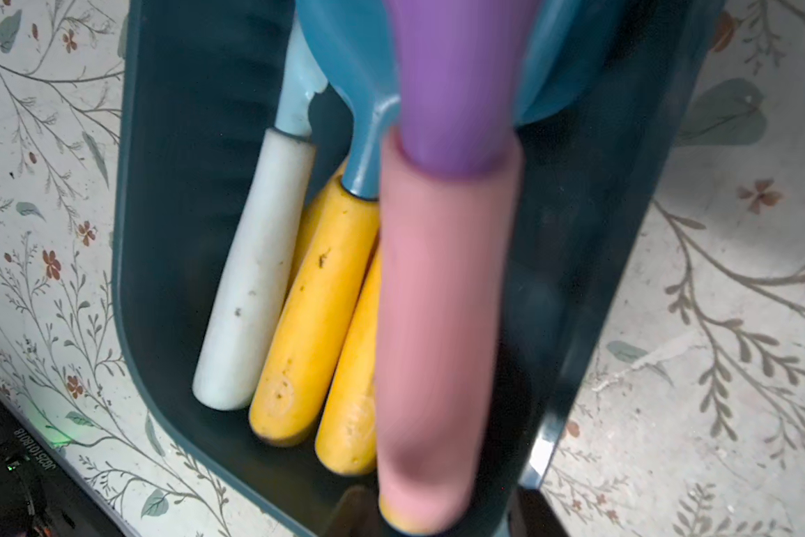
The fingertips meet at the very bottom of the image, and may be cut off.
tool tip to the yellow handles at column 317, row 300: 8.8 cm.
